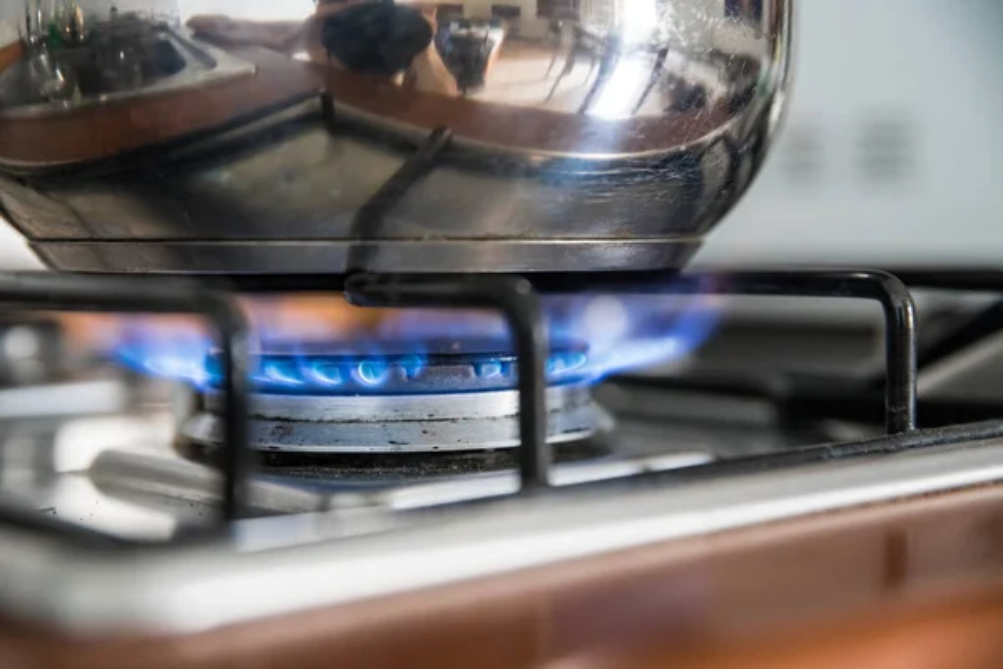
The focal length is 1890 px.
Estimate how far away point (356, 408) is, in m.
0.388
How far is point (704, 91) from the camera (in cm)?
39.0
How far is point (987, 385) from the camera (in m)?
0.488
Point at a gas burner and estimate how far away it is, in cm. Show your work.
Pixel: (400, 400)
Endpoints: (183, 427), (590, 397)
Size in the image = √((590 - 183)² + (427 - 397)²) = 408 px
Physical size ≈ 8.5 cm
Depth = focal length × physical size / size in the image = 1890 × 8.5 / 408 = 39.4 cm
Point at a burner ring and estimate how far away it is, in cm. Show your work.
Pixel: (400, 420)
Endpoints: (183, 427), (607, 417)
Size in the image = √((607 - 183)² + (427 - 417)²) = 424 px
Physical size ≈ 8.8 cm
Depth = focal length × physical size / size in the image = 1890 × 8.8 / 424 = 39.2 cm
